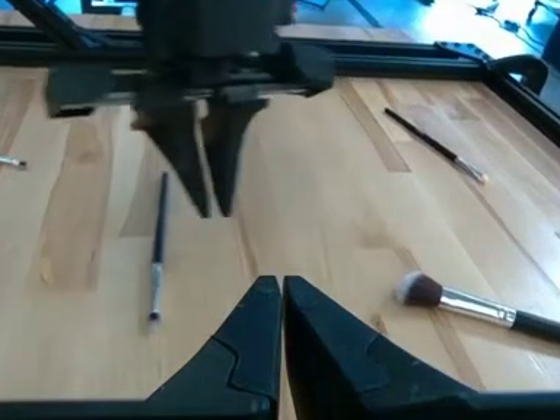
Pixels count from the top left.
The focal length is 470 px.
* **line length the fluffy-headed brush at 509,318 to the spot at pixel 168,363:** 21.4 centimetres.
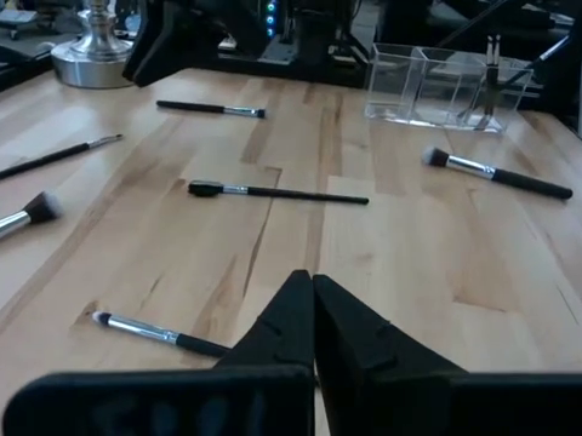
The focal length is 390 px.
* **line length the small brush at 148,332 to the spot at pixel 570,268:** 30.3 centimetres.
